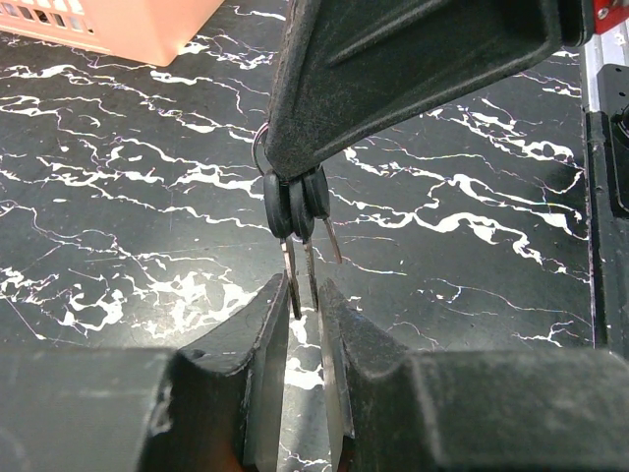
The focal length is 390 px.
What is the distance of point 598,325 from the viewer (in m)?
0.260

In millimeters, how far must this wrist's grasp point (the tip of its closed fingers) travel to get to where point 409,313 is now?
138

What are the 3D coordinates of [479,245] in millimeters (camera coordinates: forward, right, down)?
(291, 130, 5)

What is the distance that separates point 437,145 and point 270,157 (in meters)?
0.271

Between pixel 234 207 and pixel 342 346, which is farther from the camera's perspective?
pixel 234 207

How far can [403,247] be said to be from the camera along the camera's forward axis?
0.951ft

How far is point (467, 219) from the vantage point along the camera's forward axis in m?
0.303

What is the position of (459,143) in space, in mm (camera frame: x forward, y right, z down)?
(347, 138, -86)

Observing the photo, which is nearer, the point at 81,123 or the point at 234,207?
the point at 234,207

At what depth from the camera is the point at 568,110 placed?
0.371 meters

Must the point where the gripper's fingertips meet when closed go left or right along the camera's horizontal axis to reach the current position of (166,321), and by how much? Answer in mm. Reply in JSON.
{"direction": "left", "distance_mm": 93}

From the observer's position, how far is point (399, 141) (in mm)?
348

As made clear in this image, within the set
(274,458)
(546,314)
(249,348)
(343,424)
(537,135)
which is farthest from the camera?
(537,135)

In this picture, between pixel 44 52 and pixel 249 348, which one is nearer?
pixel 249 348

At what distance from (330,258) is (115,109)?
0.259 meters

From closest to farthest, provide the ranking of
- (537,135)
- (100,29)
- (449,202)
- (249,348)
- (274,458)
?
(249,348) → (274,458) → (449,202) → (537,135) → (100,29)

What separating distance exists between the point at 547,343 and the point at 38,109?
477mm

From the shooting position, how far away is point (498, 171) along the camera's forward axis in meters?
0.330

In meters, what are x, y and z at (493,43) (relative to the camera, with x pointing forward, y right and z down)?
(0.098, 0.048, -0.050)

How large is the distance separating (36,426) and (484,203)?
33.0cm

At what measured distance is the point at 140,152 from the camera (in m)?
0.339

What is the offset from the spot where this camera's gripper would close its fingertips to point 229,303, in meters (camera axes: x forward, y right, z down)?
(0.117, -0.052, 0.026)

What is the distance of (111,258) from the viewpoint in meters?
0.284

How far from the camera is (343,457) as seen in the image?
7.1 cm

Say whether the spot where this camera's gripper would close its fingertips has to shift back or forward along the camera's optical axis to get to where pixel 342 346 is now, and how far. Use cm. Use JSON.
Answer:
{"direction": "back", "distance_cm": 6.7}

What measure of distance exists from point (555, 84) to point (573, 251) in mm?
205

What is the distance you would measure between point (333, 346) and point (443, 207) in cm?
25.2
